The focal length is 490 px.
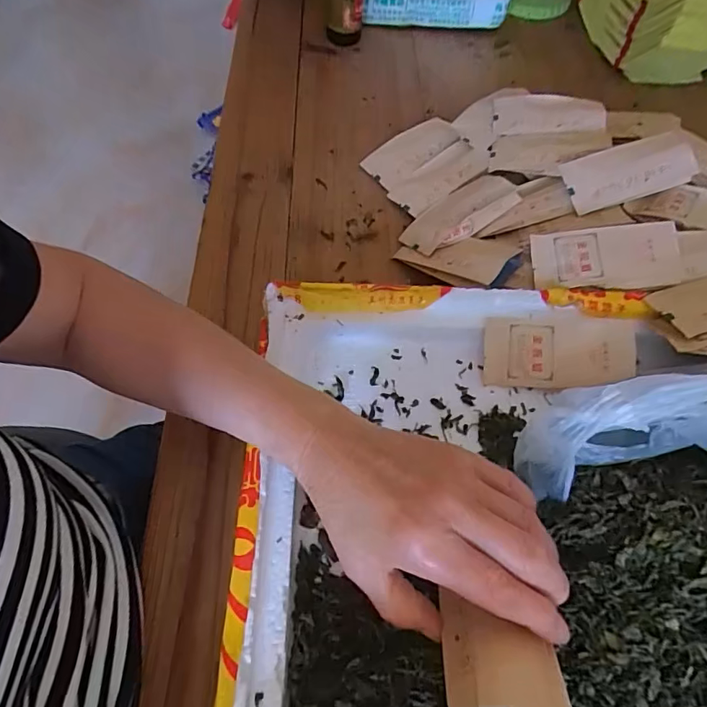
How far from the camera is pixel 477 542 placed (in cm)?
22.6

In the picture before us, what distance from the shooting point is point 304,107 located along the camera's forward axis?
60.2cm

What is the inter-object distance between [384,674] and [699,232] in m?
0.405

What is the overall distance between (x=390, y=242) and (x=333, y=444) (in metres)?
0.265

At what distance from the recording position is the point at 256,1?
719mm

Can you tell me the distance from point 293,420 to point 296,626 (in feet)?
0.387

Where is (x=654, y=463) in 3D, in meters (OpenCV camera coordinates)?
(0.186, 0.068, 0.304)

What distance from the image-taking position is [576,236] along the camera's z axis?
0.404 meters

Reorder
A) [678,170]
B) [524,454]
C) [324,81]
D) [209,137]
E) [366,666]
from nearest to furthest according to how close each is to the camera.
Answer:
[366,666]
[524,454]
[678,170]
[324,81]
[209,137]

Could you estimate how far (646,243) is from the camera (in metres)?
0.389

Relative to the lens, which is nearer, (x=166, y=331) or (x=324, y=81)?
(x=166, y=331)

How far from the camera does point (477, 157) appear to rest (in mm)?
499

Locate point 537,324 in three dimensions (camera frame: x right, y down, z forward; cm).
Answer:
(14.0, -2.2, 37.5)

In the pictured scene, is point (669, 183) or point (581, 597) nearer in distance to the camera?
point (581, 597)

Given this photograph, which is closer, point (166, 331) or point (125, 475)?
point (166, 331)

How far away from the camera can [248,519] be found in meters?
0.292

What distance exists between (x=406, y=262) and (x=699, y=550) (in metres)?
0.300

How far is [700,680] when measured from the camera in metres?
0.266

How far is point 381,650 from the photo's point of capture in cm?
27.8

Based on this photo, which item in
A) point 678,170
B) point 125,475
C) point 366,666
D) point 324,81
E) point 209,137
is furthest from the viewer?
point 209,137

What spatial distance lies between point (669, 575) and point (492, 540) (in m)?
0.126

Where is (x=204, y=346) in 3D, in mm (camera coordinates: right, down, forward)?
(-95, -4, 313)

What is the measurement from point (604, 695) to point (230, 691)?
19.0 cm
